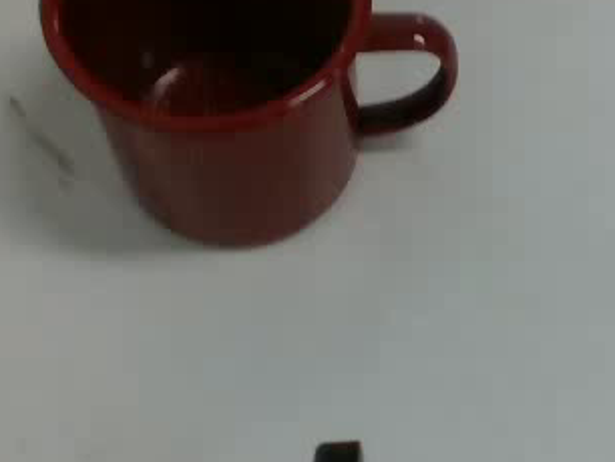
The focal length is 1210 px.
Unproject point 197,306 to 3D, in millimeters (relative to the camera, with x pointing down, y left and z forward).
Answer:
(27, 39, 438)

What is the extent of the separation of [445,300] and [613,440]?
0.078 metres

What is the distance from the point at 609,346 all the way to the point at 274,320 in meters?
0.120

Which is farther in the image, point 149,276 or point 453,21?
point 453,21

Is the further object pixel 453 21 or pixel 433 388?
pixel 453 21

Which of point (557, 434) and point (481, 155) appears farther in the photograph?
point (481, 155)

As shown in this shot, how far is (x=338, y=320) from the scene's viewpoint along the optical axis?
433 mm

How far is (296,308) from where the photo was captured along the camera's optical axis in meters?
0.436

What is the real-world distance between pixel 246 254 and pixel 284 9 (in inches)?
3.54

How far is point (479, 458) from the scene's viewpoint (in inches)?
16.06

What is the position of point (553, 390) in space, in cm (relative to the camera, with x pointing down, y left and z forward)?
(5.6, -8.6, 41.8)

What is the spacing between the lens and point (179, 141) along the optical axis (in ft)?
1.221

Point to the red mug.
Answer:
(210, 57)

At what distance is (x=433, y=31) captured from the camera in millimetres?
409

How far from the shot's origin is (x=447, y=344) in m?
0.427

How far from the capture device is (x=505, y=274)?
1.439ft

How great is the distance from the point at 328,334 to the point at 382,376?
0.025 m

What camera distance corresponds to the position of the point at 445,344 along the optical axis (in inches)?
16.81
